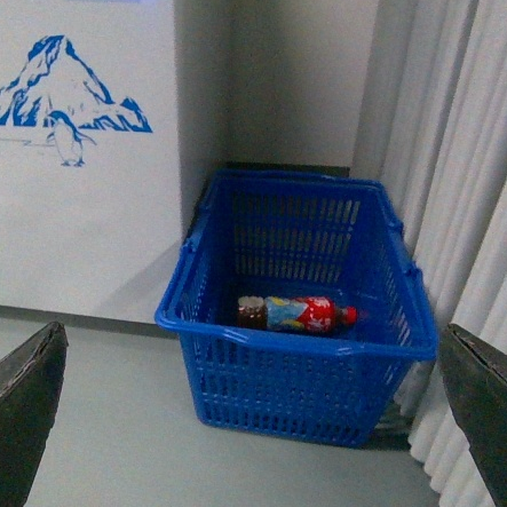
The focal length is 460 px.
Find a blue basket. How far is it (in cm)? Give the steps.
Location: (302, 397)
Edges: (169, 285), (433, 325)
Size in pixels = √((433 − 169)² + (325 − 285)²) = 267 px
True size ≈ 33.6 cm
Distance from the camera = focal length × true size ÷ size in pixels = 460 × 33.6 ÷ 267 = 57.9 cm
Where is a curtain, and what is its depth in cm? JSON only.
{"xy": [485, 129], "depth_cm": 47.1}
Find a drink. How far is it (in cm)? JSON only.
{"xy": [293, 314], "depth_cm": 84.1}
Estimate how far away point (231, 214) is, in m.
0.916
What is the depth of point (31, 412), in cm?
8.5
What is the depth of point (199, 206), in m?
0.791
